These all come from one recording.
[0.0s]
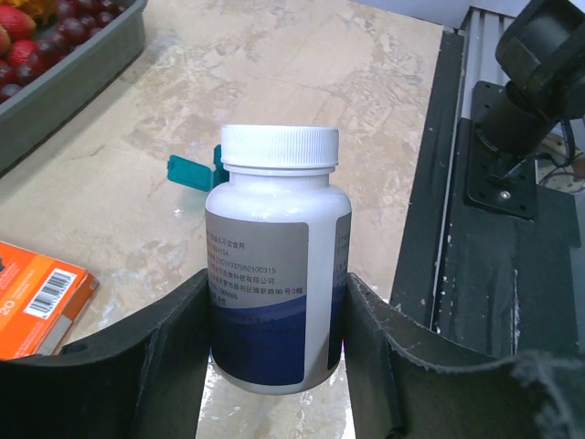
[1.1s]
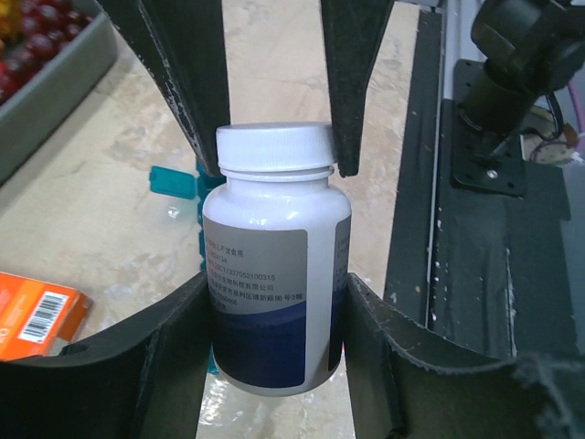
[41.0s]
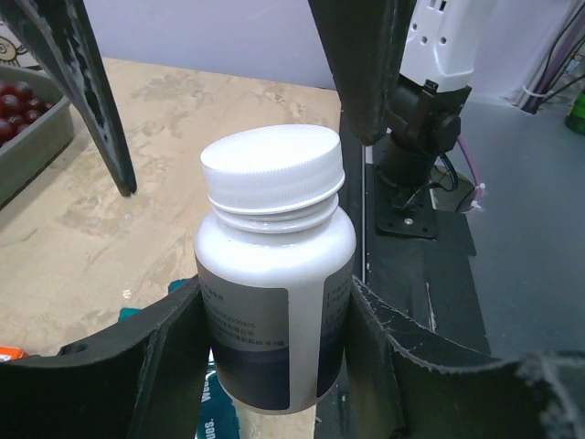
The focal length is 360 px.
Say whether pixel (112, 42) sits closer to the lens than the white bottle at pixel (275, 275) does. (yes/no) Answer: no
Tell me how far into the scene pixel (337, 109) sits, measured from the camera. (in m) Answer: 0.593
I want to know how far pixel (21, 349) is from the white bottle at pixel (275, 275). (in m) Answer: 0.312
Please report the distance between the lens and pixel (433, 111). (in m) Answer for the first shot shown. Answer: 0.434
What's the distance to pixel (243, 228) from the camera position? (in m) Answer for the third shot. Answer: 0.088
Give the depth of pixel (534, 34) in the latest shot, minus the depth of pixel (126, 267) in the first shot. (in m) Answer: 0.287
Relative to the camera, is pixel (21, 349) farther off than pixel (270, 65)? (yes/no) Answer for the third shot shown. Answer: no
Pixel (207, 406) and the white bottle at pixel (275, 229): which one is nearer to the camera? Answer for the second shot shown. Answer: white bottle at pixel (275, 229)
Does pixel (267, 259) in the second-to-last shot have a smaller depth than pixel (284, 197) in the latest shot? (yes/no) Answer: no
